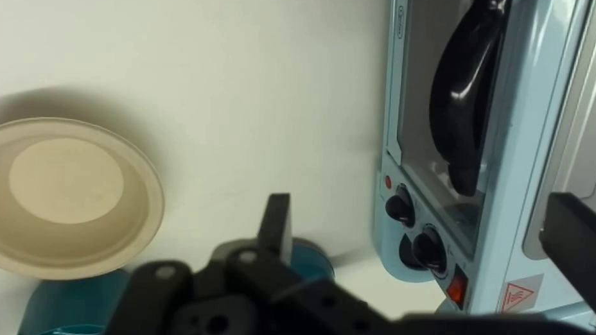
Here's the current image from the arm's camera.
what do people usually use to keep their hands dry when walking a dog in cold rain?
Waterproof gloves
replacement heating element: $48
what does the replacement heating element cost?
It costs $48.
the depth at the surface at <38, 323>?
Somewhere near 0.404 m.
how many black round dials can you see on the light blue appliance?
There are two black dials.
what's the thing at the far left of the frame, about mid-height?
It's a round beige bowl or plate.
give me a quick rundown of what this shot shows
A black gripper is over a white surface with a light blue toaster oven on the right, a round beige dish on the left, and some teal items along the bottom.
